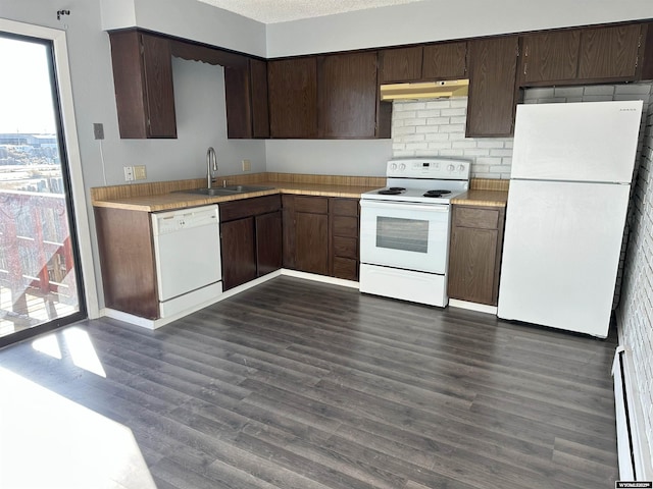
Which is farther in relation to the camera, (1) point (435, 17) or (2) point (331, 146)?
(2) point (331, 146)

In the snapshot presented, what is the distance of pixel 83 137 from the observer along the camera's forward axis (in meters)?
3.30

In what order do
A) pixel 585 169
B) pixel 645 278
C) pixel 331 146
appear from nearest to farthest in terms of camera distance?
pixel 645 278 < pixel 585 169 < pixel 331 146

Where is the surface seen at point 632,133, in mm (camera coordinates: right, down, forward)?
(1952, -707, 2834)

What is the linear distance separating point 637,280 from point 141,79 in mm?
3647

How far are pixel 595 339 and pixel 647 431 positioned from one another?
1.69 m

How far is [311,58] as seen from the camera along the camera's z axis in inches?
173

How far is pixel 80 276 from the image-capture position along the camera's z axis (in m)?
3.46

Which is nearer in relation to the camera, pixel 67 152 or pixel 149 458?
pixel 149 458

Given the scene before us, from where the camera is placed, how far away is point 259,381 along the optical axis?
8.62 feet

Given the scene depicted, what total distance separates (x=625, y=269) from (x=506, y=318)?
0.98 metres

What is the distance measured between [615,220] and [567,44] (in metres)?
1.35

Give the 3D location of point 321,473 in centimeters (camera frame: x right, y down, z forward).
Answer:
(-2, 98, 190)

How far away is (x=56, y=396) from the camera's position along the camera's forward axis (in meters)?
2.46

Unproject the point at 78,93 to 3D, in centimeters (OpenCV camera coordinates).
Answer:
(-181, -110, 323)

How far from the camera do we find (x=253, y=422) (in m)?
2.24

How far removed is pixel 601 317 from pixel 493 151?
1632 millimetres

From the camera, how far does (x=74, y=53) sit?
3.19m

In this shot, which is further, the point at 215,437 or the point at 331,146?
the point at 331,146

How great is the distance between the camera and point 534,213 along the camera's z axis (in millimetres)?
3205

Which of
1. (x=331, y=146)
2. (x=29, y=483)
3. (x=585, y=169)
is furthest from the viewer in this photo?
(x=331, y=146)

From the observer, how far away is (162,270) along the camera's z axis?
3.29 meters

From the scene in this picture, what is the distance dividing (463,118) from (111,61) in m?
2.97
